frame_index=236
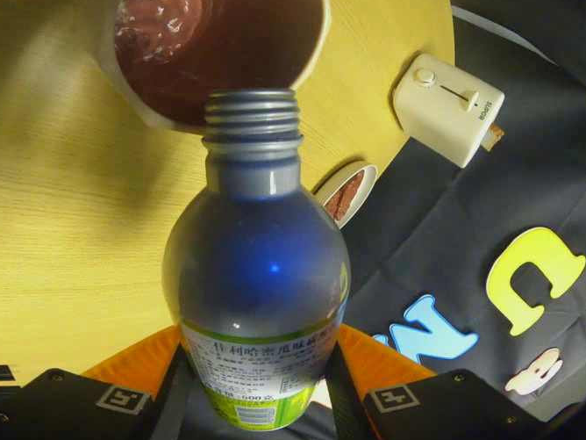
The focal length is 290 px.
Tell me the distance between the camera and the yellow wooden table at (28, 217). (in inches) The yellow wooden table at (28, 217) sits about 6.9in away.
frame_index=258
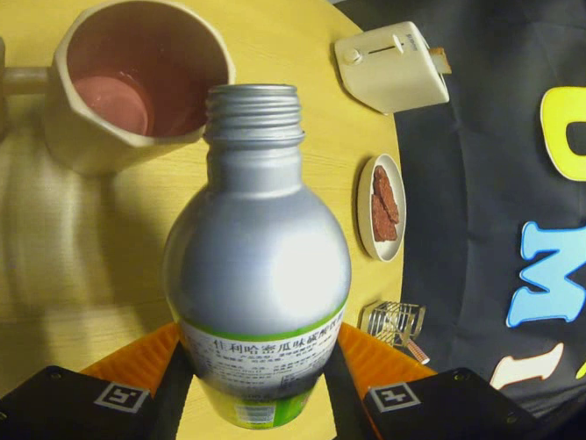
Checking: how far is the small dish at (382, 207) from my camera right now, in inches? Maybe 19.3in.
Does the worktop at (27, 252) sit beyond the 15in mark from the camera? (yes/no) No.
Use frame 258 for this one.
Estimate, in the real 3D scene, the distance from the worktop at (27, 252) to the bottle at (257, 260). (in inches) Roughly 8.2in.
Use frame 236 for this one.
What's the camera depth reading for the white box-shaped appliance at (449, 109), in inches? Roughly 15.9in from the viewpoint.
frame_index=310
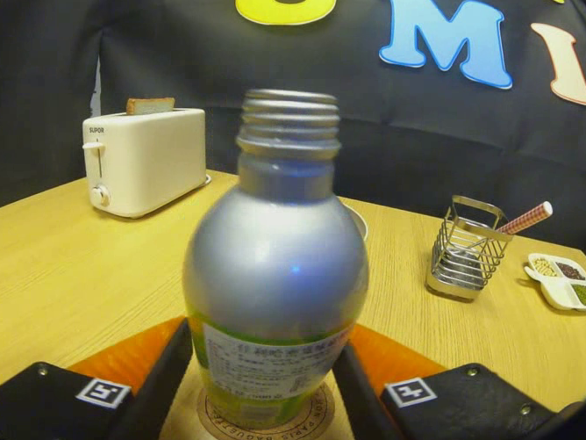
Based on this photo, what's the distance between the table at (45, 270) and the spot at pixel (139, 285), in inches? Approximately 6.0in.
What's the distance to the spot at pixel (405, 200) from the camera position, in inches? The spot at pixel (405, 200) sits about 23.9in away.
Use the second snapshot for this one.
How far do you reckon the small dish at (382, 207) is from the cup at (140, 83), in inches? Roughly 16.8in in a straight line.
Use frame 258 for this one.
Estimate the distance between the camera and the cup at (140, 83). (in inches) Maybe 7.6in.
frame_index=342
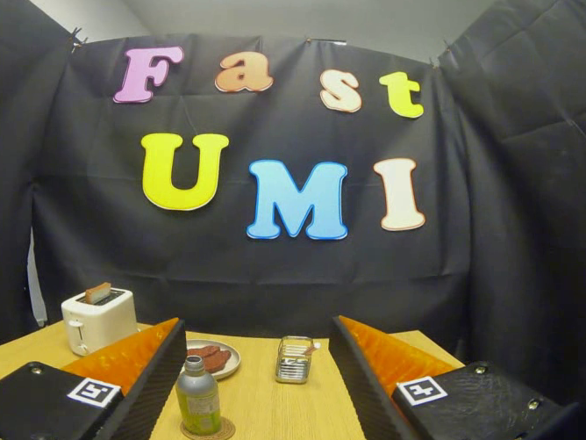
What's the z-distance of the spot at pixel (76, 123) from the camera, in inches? Approximately 37.0in.
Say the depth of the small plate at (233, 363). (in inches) Around 22.4in.
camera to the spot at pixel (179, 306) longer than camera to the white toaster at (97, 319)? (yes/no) Yes.
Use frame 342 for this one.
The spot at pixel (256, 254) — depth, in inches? About 35.8in from the camera.
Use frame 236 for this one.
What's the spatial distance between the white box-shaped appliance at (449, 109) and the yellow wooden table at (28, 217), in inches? The distance is about 23.3in.
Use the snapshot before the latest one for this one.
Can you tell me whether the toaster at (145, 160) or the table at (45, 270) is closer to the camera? the table
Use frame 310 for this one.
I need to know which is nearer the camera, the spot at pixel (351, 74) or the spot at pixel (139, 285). Going with the spot at pixel (139, 285).
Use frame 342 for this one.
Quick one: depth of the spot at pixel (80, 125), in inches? Roughly 36.9in from the viewpoint.
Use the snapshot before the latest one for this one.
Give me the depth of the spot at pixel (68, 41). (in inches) It's 22.2in away.
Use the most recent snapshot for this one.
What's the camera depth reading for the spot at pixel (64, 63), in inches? 36.5in from the camera.
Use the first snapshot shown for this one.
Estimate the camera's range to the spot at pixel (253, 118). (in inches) 2.8in, roughly.
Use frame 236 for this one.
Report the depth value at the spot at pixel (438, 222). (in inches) About 28.3in.
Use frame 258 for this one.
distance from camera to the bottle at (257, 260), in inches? The bottle at (257, 260) sits about 2.9in away.
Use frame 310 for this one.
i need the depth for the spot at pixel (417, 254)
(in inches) 13.7in from the camera.
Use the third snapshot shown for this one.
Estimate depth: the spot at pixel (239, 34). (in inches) About 23.3in from the camera.
